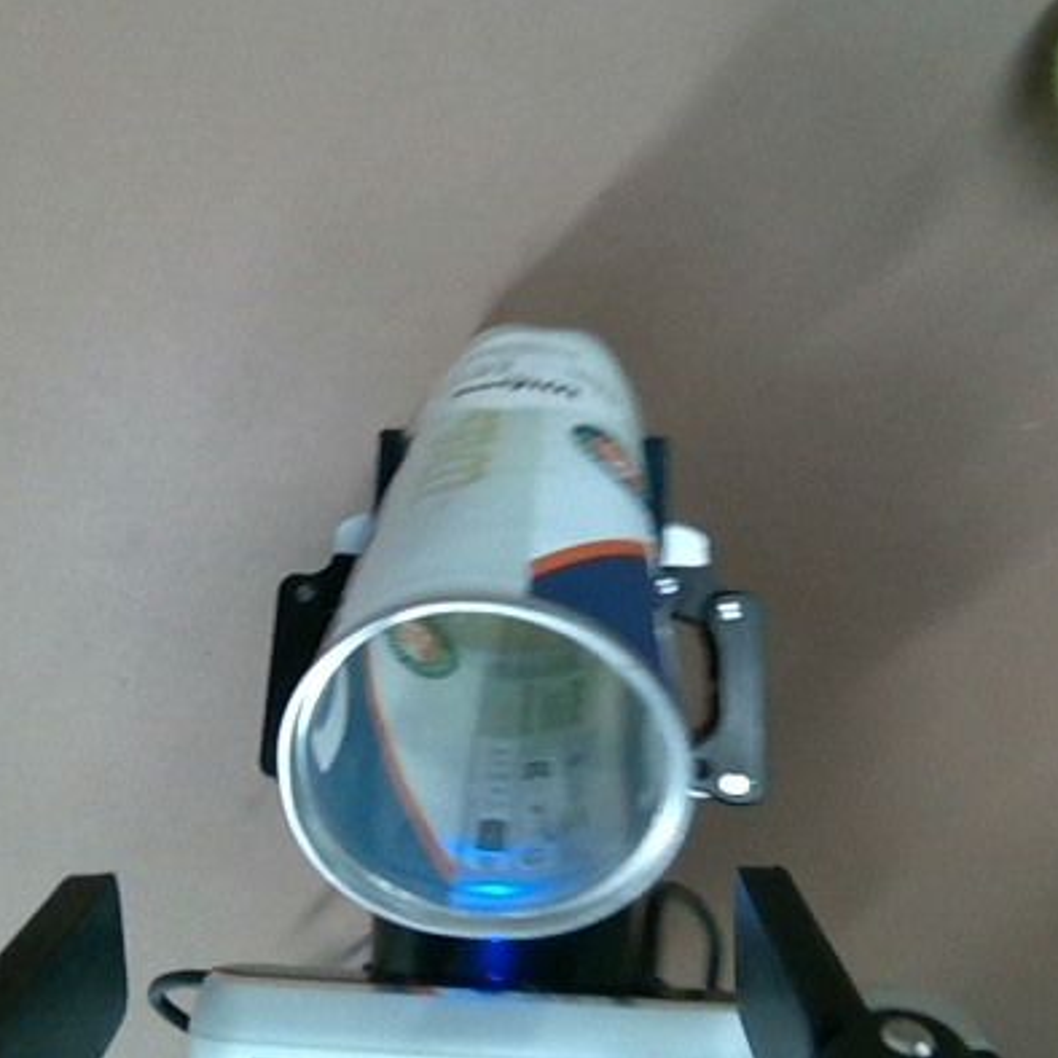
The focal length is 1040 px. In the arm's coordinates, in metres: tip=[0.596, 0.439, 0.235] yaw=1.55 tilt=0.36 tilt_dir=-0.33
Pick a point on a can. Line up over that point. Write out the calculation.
Can: at (482, 747)
Where the gripper would land: (535, 386)
Error right in the picture ≈ 0.000 m
Error up in the picture ≈ -0.024 m
Picture right, in the arm's axes = (cos(yaw), sin(yaw)) = (cos(1.55), sin(1.55)) = (0.021, 1.000)
Picture up, in the arm's axes = (-sin(yaw), cos(yaw)) = (-1.000, 0.021)
Move = error right * picture right + error up * picture up = 0.000 * (0.021, 1.000) + (-0.024) * (-1.000, 0.021) = (0.024, -0.001) m
Target = tip + move = (0.596, 0.439) + (0.024, -0.001) = (0.620, 0.438) m
Length of the move = sqrt(0.024^2 + (-0.001)^2) = 0.024 m
Lined up already (within 0.02 m)? 0.024 >= 0.02, so no
